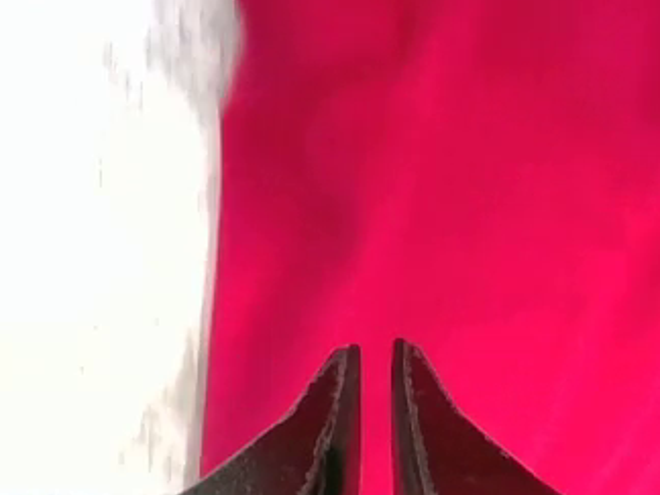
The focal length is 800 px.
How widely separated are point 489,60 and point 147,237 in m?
0.08

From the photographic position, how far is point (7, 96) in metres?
0.15

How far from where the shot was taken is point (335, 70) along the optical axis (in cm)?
15.2

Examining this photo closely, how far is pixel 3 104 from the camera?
0.16 metres

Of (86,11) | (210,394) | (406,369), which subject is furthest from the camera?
(210,394)

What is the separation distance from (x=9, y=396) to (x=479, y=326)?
0.11 metres

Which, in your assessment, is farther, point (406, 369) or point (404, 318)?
point (404, 318)

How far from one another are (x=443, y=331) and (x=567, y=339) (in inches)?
1.33

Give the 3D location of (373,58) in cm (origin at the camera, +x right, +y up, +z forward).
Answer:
(0.8, 3.6, 15.1)

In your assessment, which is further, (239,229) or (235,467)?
(239,229)

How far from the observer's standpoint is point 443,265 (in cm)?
18.1

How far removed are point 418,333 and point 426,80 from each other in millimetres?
65

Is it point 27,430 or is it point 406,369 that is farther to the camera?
point 27,430

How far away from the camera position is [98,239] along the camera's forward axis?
0.17 meters

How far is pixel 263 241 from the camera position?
17.2 cm

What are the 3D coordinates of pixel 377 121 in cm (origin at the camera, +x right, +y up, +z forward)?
(1.0, 2.5, 15.8)

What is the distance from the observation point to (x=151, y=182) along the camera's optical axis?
16.9cm

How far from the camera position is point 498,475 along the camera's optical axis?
8.6 cm

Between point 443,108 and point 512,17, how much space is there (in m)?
0.02

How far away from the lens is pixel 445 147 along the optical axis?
0.16m

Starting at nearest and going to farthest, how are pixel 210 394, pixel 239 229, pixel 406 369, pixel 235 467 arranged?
pixel 235 467 < pixel 406 369 < pixel 239 229 < pixel 210 394

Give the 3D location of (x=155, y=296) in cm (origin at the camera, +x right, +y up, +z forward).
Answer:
(-3.9, -1.1, 18.4)
